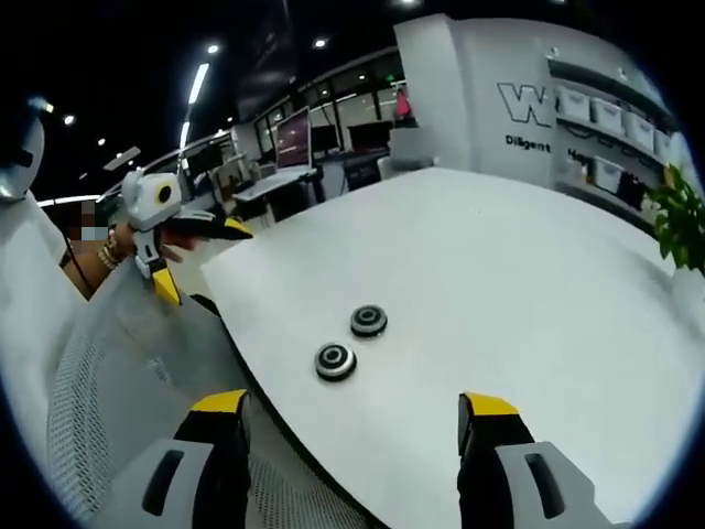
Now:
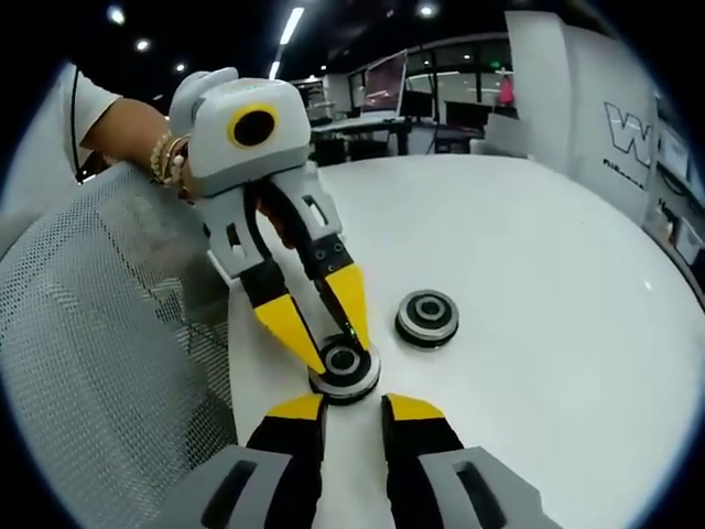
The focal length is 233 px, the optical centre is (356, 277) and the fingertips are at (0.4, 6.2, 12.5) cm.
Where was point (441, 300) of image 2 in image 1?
[372, 309]
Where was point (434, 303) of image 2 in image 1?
[369, 311]
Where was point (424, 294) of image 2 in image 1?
[362, 308]
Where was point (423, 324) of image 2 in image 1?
[366, 324]
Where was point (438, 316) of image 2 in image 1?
[373, 317]
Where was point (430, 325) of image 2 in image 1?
[370, 323]
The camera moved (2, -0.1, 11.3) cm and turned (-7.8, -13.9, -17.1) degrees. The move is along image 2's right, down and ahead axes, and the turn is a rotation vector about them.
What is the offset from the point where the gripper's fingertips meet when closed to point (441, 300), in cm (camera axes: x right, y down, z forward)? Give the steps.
In image 1: (372, 309)
Lens distortion: too large to triangulate
Estimated depth ≈ 15.2 cm
Right of the camera ≈ 5.8 cm
Down from the camera ≈ 1.6 cm
From the fingertips = (right, down, depth) − fingertips = (5.8, 1.6, 15.2) − (0.4, 6.2, 12.5) = (5.4, -4.6, 2.7) cm
Is that point where the fingertips would close? no
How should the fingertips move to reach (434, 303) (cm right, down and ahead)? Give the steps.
In image 1: (369, 311)
Lens distortion: too large to triangulate
Estimated depth ≈ 14.8 cm
Right of the camera ≈ 5.2 cm
Down from the camera ≈ 1.7 cm
From the fingertips = (right, down, depth) − fingertips = (5.2, 1.7, 14.8) − (0.4, 6.2, 12.5) = (4.8, -4.5, 2.3) cm
Is that point where the fingertips would close? no
